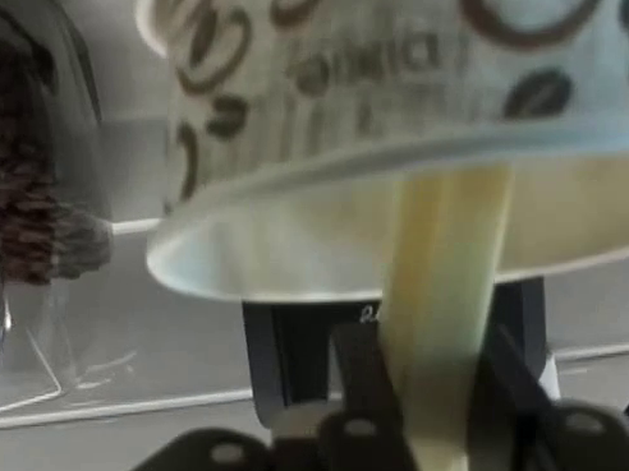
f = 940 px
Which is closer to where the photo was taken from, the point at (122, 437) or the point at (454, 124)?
the point at (454, 124)
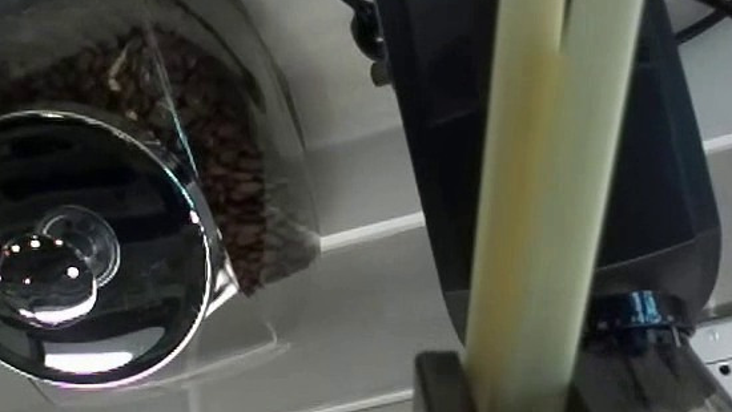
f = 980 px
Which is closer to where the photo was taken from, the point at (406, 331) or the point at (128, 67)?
the point at (128, 67)
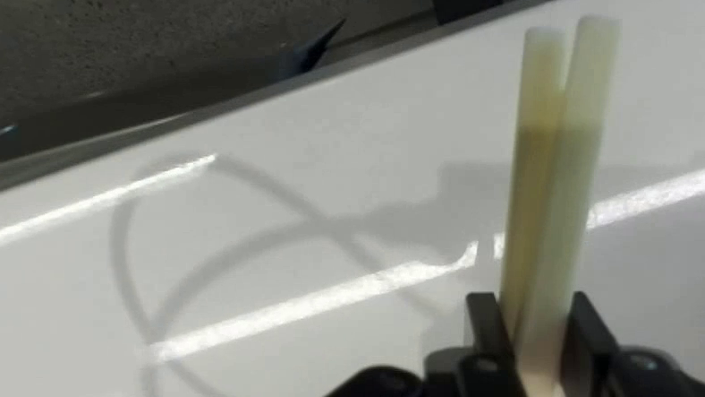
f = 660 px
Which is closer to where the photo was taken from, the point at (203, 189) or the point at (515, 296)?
the point at (515, 296)
